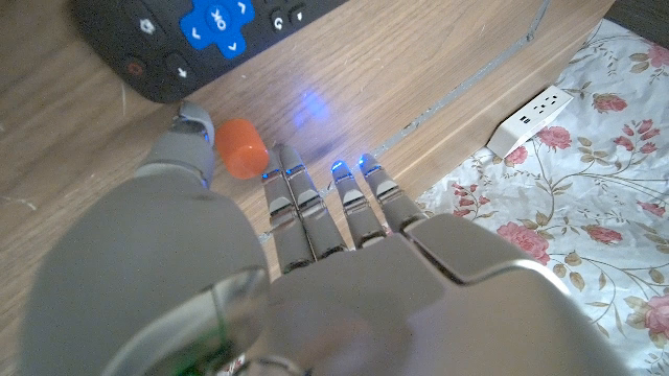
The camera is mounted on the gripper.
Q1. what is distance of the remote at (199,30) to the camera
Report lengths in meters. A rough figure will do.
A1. Looks like 0.09 meters.

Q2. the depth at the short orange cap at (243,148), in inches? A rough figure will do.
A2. 5 inches or so.

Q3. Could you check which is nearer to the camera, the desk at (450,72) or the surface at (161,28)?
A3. The surface at (161,28) is closer to the camera.

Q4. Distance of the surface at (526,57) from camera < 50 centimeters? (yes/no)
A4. Yes.

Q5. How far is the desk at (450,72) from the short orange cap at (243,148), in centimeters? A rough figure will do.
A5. The distance is about 22 centimeters.

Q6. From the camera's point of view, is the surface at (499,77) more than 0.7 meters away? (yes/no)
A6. No.

